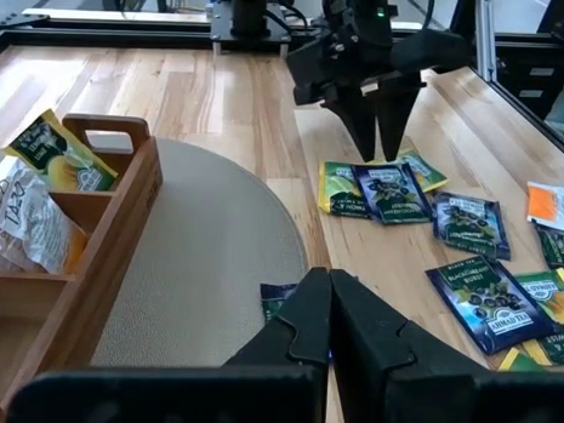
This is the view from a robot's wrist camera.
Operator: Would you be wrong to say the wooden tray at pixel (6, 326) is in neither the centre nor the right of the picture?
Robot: No
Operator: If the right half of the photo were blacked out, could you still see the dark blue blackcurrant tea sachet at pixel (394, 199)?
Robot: No
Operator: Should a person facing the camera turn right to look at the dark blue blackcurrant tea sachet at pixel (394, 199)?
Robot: No
